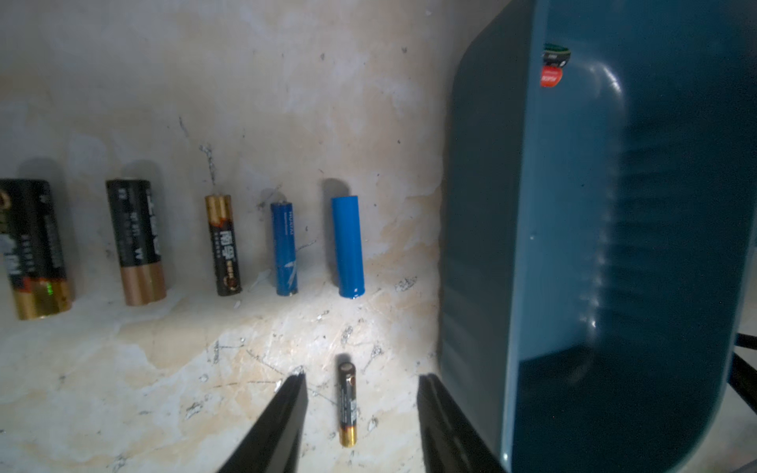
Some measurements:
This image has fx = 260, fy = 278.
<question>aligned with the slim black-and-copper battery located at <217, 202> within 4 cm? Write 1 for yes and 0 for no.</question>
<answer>0</answer>
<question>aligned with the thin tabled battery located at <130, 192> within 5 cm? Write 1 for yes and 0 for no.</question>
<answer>0</answer>
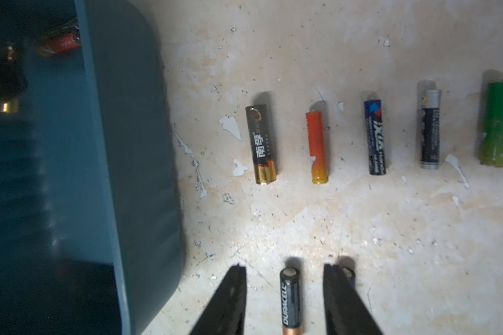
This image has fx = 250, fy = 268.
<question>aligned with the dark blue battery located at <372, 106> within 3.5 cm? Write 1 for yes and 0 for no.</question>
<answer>0</answer>
